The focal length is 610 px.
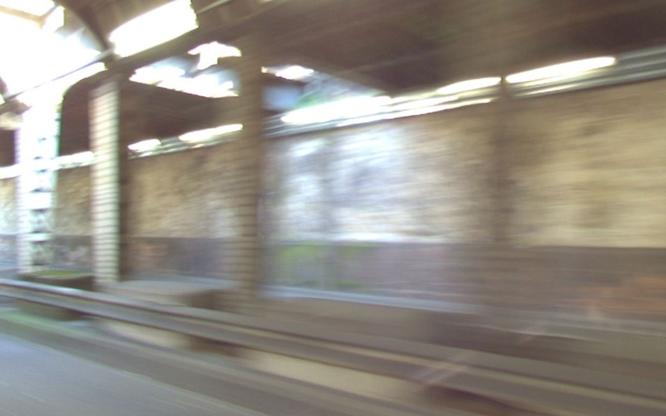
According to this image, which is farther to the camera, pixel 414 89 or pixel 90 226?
pixel 90 226

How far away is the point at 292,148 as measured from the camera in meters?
16.0

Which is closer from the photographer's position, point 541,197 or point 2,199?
point 541,197

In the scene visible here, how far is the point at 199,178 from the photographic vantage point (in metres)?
19.0

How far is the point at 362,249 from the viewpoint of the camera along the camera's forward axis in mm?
13961

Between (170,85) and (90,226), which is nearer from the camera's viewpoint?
(170,85)

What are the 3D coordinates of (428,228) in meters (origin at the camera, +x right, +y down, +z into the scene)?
(2.03, 0.42, 12.82)

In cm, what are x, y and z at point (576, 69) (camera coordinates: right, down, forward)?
(427, -234, 1042)

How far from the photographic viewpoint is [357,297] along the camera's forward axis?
1244 centimetres

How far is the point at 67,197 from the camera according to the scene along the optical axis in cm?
2594

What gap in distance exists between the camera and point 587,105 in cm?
1040

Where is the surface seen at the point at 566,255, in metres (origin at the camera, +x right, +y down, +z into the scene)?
(4.12, 0.81, 10.46)

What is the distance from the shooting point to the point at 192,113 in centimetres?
1804

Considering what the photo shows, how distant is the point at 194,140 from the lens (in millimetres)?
18827

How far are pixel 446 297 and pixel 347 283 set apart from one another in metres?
3.16

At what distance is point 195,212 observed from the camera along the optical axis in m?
19.1

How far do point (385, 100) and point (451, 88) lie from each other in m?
1.68

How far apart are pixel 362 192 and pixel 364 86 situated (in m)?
2.63

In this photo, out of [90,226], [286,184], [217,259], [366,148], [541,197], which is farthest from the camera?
[90,226]

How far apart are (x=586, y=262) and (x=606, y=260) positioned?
34 cm

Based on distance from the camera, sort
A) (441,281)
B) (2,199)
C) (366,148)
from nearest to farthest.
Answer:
(441,281) < (366,148) < (2,199)

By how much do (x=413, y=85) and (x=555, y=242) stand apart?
4.29 m

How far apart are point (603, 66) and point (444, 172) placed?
12.3 ft
